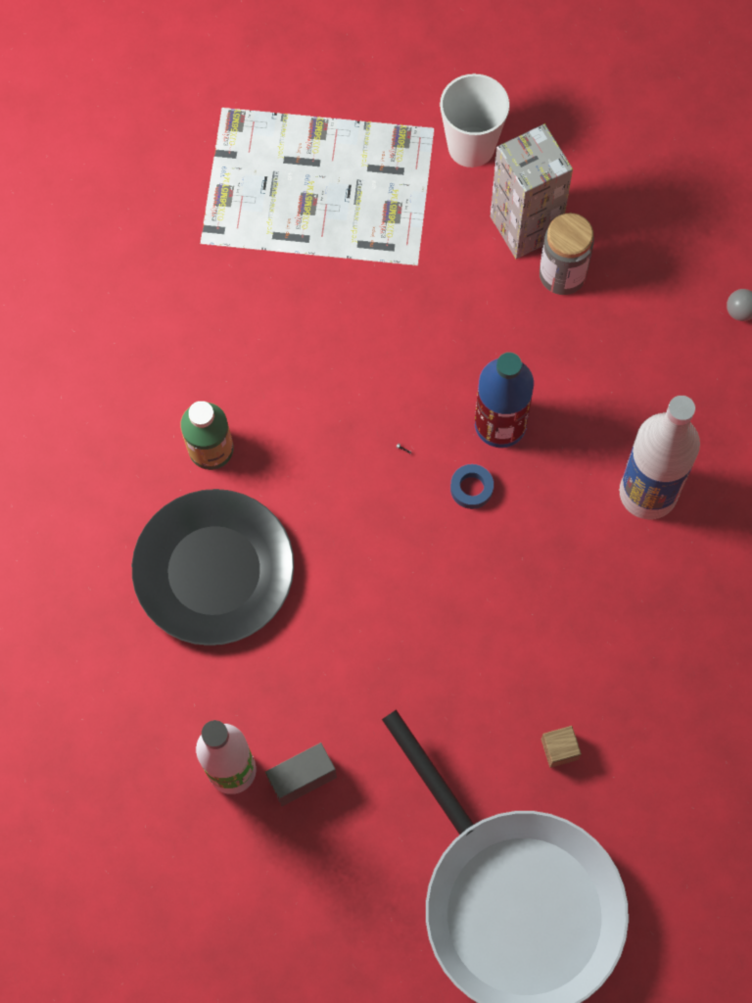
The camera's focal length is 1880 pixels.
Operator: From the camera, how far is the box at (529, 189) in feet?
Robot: Measured from the camera, the box at (529, 189) is 7.7ft away.
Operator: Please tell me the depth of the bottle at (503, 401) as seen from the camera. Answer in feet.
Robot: From where the picture was taken, the bottle at (503, 401) is about 7.6ft away.
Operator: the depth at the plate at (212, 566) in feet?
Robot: The depth of the plate at (212, 566) is 7.9ft.
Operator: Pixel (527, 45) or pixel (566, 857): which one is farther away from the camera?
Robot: Between pixel (527, 45) and pixel (566, 857), the more distant from the lens is pixel (527, 45).
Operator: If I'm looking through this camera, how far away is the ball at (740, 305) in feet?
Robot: The ball at (740, 305) sits 8.1ft from the camera.
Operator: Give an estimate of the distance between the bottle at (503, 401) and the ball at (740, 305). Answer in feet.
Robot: The Euclidean distance from the bottle at (503, 401) to the ball at (740, 305) measures 1.3ft.
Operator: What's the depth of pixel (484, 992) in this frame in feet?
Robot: Seen from the camera, pixel (484, 992) lies at a depth of 7.3ft.
